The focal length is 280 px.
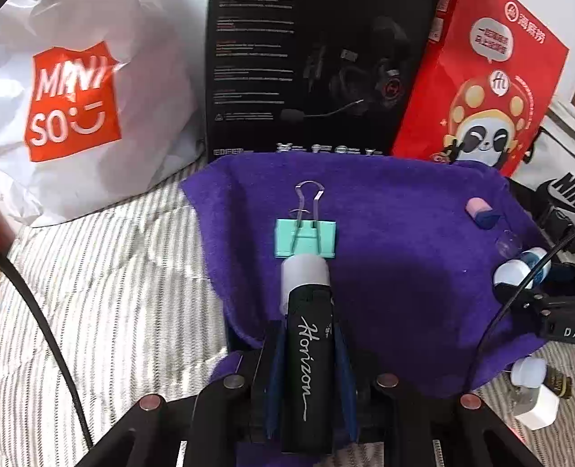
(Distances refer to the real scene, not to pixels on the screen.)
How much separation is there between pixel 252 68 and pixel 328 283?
19.3 centimetres

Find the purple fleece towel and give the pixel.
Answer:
(403,260)

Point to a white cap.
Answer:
[305,273]

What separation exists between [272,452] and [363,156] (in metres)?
0.243

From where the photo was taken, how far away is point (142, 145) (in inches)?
7.82

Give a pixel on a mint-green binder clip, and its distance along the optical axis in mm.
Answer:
(305,238), 194 mm

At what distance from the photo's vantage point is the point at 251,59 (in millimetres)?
206

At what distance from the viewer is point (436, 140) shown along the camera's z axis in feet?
0.881

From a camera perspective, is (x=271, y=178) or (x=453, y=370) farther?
(x=271, y=178)

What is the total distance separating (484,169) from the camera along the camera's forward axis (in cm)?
27.3

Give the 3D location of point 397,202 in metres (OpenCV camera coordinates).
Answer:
(0.107, -0.032, 0.256)

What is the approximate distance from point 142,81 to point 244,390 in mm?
195

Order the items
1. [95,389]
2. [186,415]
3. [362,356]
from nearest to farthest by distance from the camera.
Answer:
[186,415]
[362,356]
[95,389]

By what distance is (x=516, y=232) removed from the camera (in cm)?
24.3

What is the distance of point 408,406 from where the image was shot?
0.184 ft

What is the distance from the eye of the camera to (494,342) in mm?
155

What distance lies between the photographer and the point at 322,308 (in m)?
0.118

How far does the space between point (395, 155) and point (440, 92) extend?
0.095 metres

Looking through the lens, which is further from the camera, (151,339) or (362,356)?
(151,339)

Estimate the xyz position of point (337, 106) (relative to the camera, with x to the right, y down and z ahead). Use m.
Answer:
(0.047, -0.128, 0.252)
